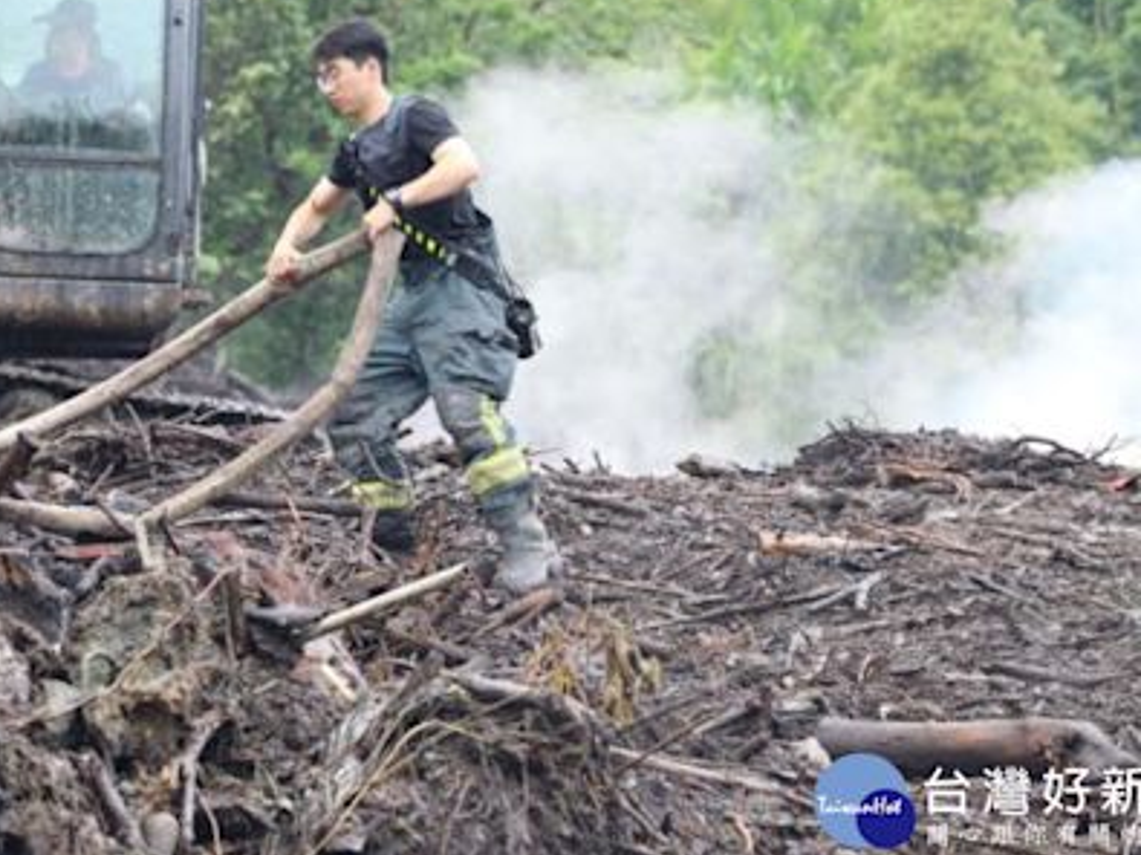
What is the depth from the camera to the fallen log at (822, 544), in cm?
1547.5
